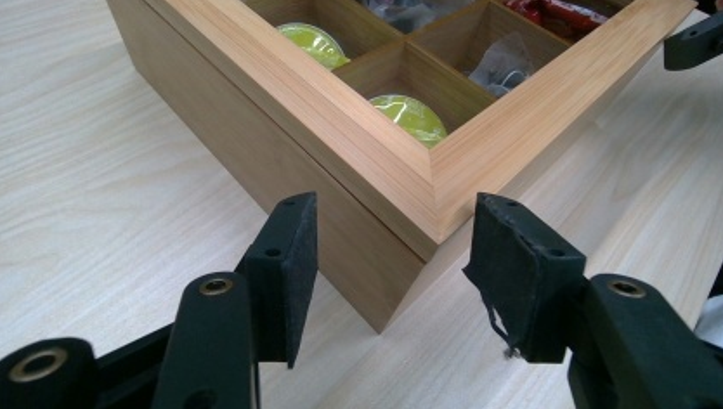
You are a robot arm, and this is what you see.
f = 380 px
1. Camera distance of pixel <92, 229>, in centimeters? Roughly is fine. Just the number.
18
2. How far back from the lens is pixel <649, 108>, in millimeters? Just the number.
289
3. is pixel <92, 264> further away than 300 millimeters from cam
nope
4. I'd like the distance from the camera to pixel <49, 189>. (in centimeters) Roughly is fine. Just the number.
19
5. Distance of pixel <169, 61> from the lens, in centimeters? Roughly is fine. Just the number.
18
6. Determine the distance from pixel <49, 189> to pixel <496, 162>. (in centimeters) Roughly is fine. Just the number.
21
